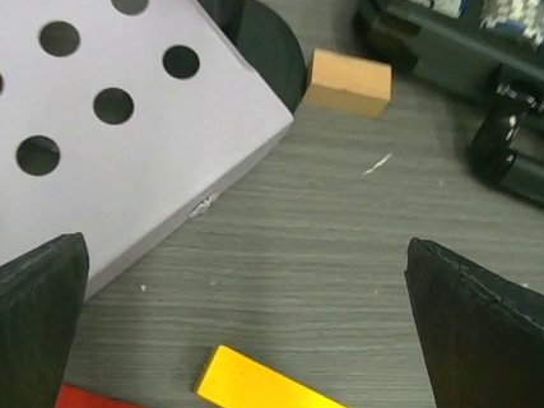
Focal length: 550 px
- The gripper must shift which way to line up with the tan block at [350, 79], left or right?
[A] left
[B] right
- B
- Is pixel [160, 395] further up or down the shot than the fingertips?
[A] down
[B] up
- A
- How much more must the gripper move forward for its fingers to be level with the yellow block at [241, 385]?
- 10 mm
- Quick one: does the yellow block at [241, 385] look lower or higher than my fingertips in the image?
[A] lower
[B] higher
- A
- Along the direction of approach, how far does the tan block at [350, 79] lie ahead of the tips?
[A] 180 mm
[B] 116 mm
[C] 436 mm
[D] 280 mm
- A
